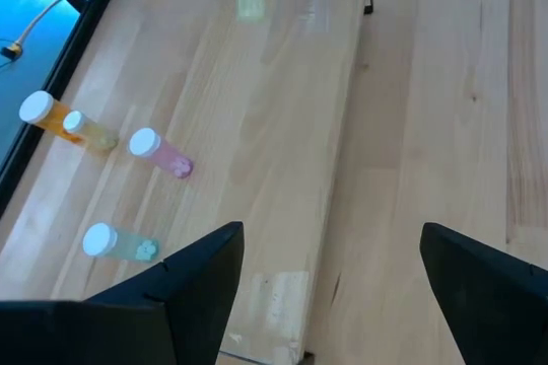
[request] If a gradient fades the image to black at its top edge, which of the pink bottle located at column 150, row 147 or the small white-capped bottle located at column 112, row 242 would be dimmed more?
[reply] the pink bottle
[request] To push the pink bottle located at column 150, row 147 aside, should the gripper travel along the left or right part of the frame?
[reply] left
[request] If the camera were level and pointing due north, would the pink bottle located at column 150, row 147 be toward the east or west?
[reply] west
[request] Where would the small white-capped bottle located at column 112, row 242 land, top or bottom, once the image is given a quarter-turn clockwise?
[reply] top
